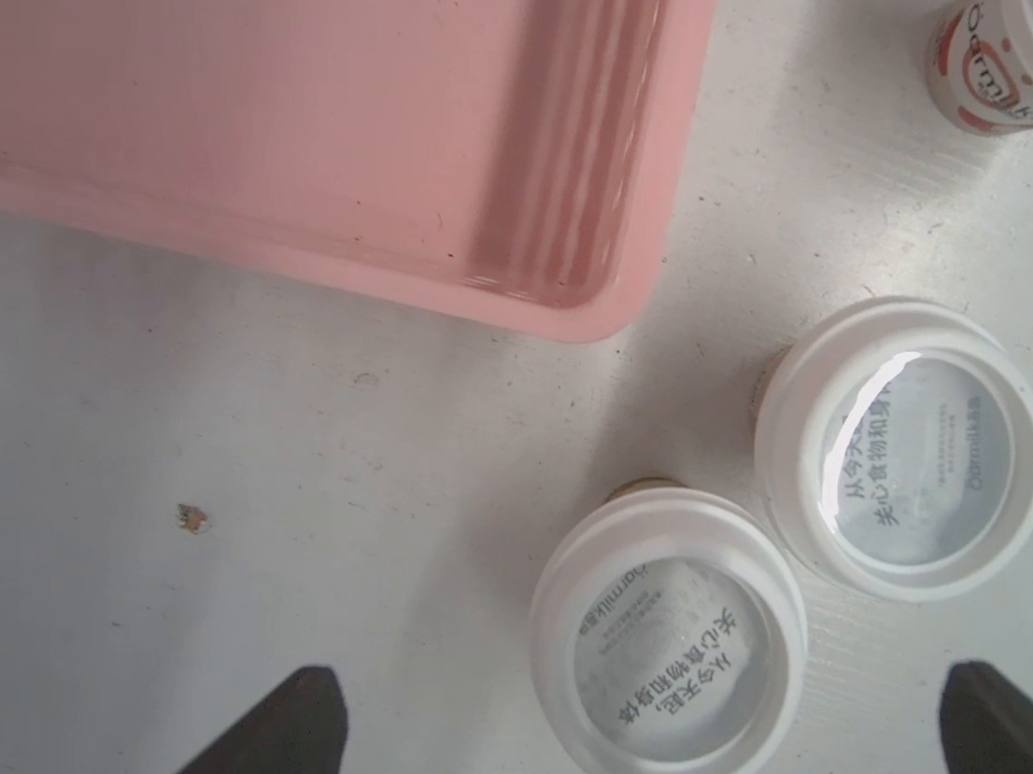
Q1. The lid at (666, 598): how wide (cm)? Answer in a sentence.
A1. From the image, the width of the lid at (666, 598) is estimated at 7.1cm.

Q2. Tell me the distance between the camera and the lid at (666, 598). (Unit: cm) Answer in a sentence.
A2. The camera sees the lid at (666, 598) at a depth of 15.9cm.

